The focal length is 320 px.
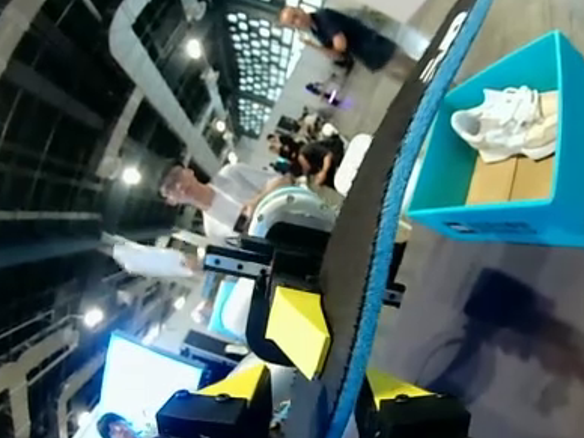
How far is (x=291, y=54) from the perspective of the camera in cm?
684.8

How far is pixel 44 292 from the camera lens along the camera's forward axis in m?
4.200

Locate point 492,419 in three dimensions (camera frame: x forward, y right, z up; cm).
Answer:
(32.9, 29.6, -29.2)

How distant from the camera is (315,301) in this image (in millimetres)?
133

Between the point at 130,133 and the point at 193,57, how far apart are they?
2.312 metres

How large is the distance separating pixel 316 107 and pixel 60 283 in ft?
21.239

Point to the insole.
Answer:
(390, 182)

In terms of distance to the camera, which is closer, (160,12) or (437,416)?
(437,416)

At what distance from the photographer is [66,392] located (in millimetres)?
4551

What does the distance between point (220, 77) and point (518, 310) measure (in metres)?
8.403

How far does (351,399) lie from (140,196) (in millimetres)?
7220

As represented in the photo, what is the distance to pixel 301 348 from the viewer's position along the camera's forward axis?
0.119 metres

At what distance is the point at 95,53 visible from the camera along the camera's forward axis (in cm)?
388.9

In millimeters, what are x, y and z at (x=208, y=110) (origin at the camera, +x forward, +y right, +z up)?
(7652, -2161, 2808)

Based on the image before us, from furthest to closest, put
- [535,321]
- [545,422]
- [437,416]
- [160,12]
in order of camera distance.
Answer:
[160,12], [535,321], [545,422], [437,416]

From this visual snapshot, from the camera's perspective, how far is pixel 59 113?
12.058 feet

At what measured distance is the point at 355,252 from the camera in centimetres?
9.7

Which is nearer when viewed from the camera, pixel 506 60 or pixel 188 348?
pixel 506 60
